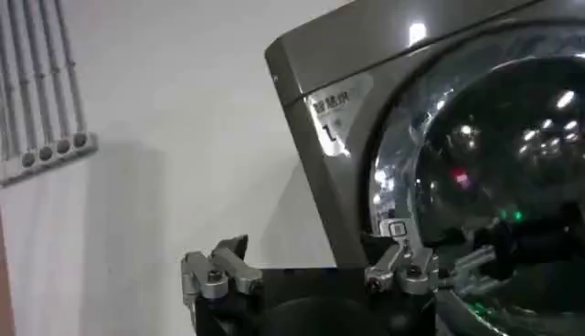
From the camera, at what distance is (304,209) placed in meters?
1.09

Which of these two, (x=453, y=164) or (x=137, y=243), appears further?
(x=137, y=243)

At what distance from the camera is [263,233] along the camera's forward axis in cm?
108.7

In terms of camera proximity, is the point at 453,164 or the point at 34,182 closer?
the point at 453,164

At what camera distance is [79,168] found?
124.1cm

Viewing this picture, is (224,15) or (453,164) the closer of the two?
(453,164)

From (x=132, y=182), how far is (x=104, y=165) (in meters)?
0.15

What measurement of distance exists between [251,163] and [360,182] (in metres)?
0.70

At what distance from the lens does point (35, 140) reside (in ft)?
4.29

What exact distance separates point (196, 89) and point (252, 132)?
31.6 centimetres

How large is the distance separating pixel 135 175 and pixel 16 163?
55.8cm

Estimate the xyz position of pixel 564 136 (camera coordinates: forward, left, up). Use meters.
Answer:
(0.475, -0.430, 0.056)

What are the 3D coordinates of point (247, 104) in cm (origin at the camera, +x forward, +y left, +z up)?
(120.0, 18.3, 26.8)

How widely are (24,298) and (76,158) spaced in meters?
0.57

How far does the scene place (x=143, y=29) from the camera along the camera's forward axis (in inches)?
52.83

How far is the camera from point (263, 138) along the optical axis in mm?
1162

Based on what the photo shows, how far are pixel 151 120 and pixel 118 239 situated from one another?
1.599 feet

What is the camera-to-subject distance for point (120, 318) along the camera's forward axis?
1.09m

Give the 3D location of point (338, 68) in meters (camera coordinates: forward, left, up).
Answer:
(0.520, -0.078, 0.178)

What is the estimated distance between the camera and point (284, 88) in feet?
1.79

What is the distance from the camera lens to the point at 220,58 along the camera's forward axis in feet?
4.13
